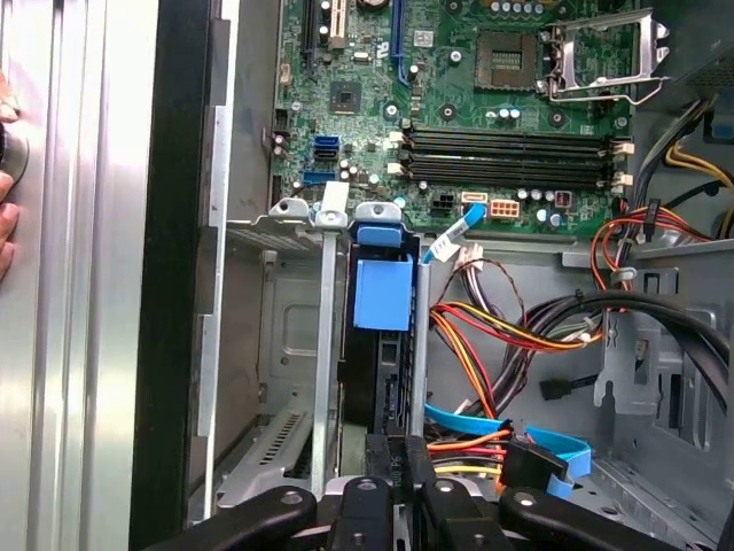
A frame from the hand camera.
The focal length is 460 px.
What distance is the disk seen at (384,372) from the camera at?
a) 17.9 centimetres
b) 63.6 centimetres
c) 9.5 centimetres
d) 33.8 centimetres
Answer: a)
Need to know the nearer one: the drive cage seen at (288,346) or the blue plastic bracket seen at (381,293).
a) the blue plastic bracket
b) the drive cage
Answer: a)
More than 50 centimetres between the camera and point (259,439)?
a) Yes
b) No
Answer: b)
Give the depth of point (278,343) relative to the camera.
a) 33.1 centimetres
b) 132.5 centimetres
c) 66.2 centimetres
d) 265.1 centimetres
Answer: a)
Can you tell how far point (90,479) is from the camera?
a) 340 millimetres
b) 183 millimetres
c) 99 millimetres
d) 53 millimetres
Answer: a)
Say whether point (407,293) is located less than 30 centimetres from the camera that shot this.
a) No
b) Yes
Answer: b)
